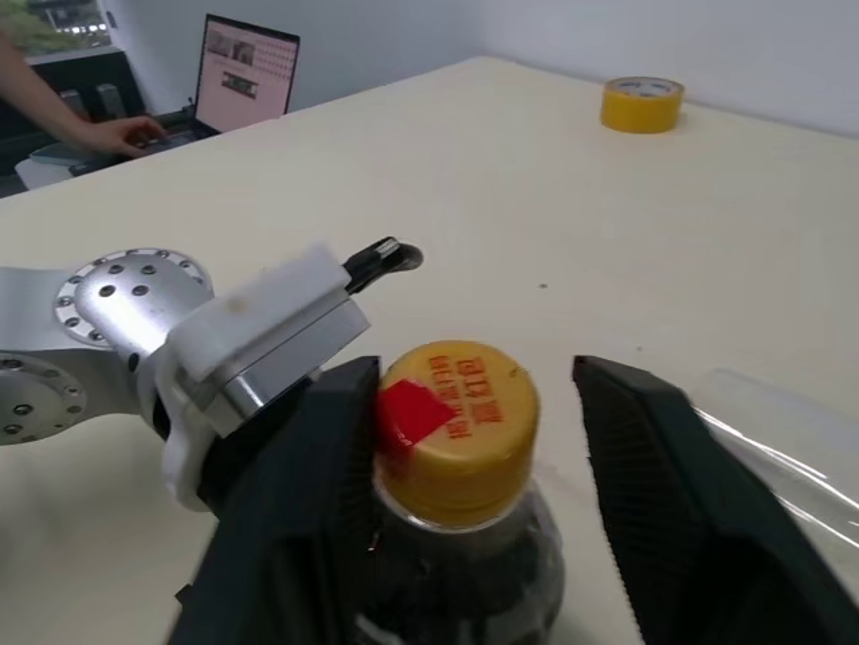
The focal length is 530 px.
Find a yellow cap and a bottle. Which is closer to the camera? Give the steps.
Yellow cap: pixel (463, 469), depth ~ 8.2 cm
Bottle: pixel (466, 563), depth ~ 10.3 cm
Depths: 8.2 < 10.3
Answer: yellow cap
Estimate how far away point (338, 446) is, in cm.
7.1
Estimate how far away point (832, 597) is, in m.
0.057
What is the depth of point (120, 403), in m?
0.210
